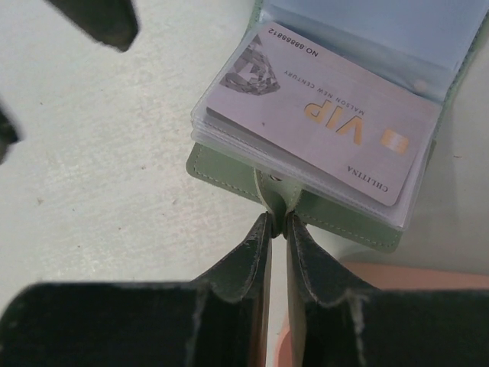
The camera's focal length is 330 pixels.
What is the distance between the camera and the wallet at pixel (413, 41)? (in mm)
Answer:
Somewhere near 153 mm.
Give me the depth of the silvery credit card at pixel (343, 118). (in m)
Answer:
Roughly 0.136 m.
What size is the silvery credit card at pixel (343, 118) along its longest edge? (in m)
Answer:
Somewhere around 0.084 m.
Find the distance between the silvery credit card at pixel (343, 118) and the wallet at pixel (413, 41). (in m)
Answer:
I get 0.056 m.
